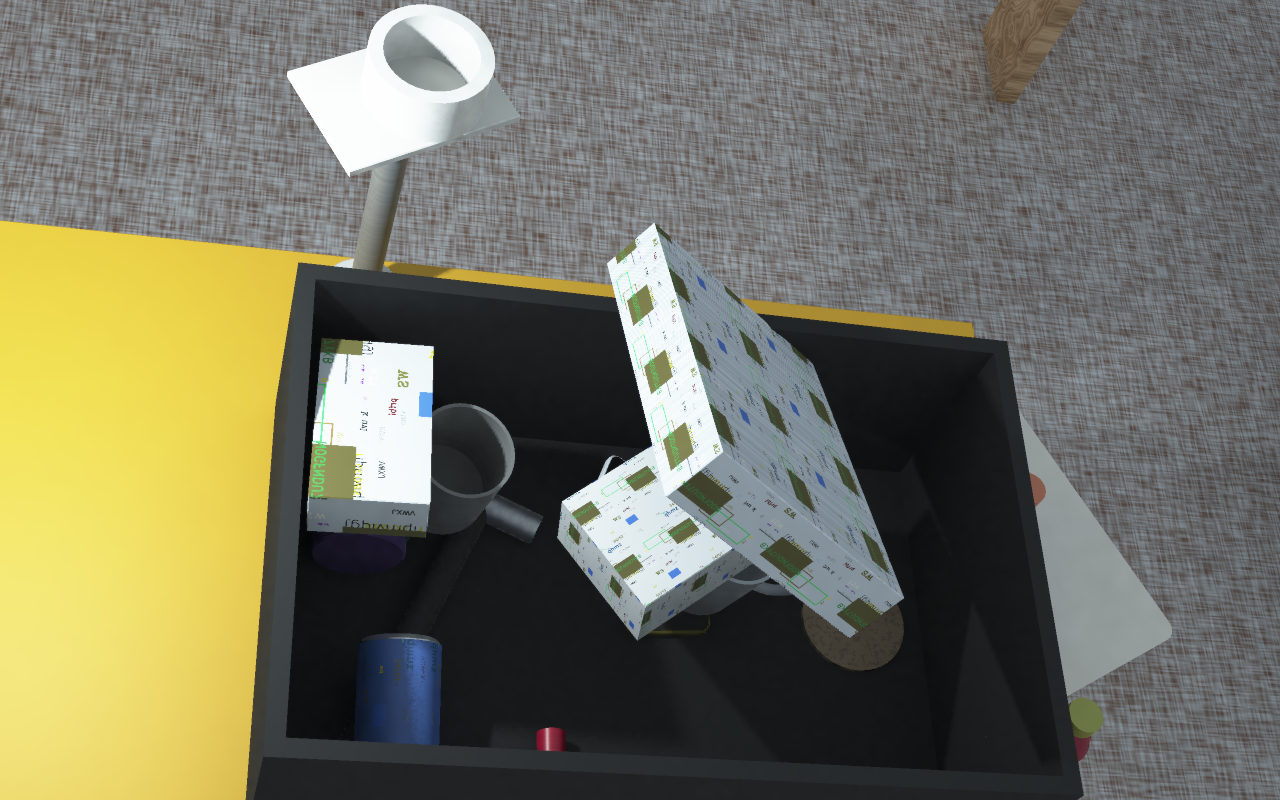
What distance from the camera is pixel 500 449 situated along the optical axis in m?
1.448

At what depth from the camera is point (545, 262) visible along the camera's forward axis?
8.766 ft

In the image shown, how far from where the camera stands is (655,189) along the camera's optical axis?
2796mm

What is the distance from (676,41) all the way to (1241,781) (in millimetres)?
1450

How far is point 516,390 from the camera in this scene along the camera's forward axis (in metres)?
1.545

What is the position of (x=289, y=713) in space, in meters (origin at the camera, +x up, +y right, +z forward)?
(-0.251, -0.281, 1.433)

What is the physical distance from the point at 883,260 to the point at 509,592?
4.756 ft

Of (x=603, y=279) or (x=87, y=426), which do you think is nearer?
(x=87, y=426)

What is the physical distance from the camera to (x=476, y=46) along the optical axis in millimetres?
1397

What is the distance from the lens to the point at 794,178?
9.451ft

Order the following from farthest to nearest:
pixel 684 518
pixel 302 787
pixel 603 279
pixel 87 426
1. pixel 603 279
2. pixel 87 426
3. pixel 684 518
4. pixel 302 787

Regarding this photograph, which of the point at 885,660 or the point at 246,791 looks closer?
the point at 246,791

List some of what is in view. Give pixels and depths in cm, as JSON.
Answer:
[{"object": "box", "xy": [372, 439], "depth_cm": 133.3}, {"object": "mug", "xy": [466, 465], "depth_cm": 149.7}]

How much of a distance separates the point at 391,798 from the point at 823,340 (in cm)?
51.8

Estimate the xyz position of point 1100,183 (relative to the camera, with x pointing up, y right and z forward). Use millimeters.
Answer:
(369, 785, 3050)

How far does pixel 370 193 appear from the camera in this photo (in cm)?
151.4

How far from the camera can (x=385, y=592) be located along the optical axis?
1.507 metres

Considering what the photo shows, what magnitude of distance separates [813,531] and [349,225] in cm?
153.3
